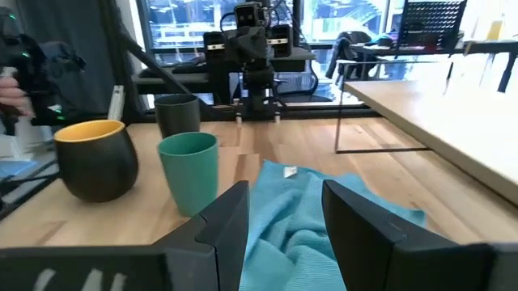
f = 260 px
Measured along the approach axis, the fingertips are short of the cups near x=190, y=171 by 7.9 in.
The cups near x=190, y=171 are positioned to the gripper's left.
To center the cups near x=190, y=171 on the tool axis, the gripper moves 4.0 in left and 3.5 in down.
